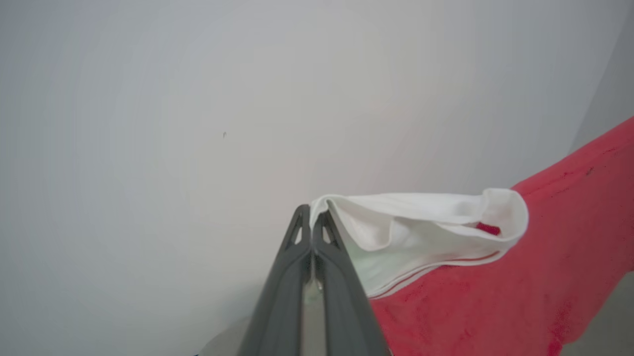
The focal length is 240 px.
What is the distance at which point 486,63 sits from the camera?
0.39 m

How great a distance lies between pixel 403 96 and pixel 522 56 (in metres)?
0.24

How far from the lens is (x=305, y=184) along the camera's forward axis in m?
0.42

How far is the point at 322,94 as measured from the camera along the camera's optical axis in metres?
0.36

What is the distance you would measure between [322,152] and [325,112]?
6.7 cm

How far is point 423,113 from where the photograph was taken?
39.8 centimetres

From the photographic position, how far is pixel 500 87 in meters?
0.41

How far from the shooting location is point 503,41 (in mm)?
396

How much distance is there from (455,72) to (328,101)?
213mm

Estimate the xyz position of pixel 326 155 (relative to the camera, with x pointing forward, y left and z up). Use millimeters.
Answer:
(409, -17, 23)

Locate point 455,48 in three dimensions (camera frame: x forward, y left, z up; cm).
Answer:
(38.8, -22.5, 19.6)

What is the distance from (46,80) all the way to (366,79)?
0.41m

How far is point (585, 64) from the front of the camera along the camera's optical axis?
0.42 m

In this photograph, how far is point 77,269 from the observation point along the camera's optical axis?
369 mm

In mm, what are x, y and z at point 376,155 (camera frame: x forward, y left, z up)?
(426, -104, 26)

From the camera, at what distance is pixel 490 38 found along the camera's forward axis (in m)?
0.39
